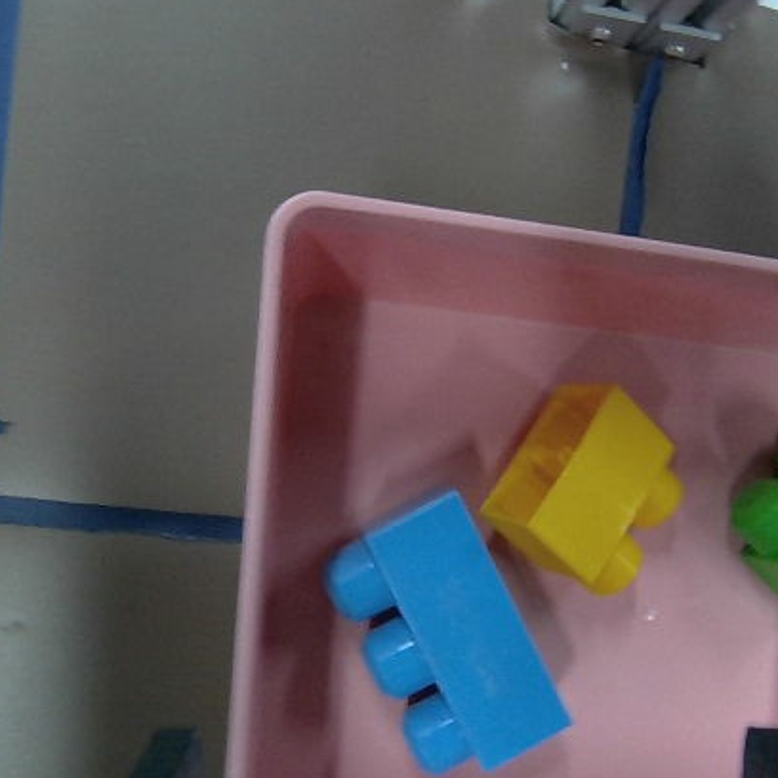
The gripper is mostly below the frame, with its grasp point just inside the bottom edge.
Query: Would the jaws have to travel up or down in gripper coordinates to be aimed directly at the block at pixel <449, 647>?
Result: down
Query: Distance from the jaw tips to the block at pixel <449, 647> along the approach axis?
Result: 15.1 cm
